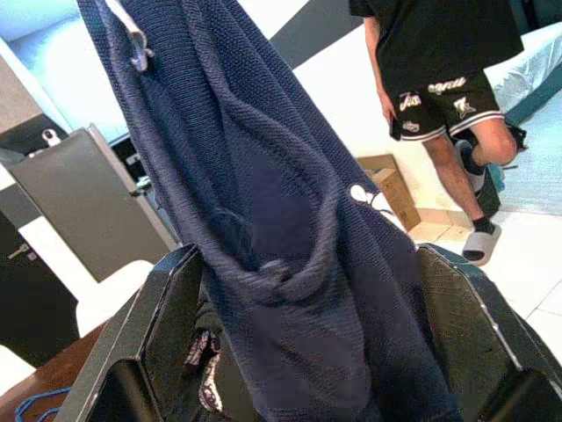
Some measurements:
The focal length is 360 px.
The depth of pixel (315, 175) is 10 centimeters.
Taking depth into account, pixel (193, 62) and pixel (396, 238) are 8 centimeters apart.
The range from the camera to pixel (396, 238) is 11 centimeters.
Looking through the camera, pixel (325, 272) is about 9 centimeters away.
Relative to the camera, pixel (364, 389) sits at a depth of 10 centimeters.
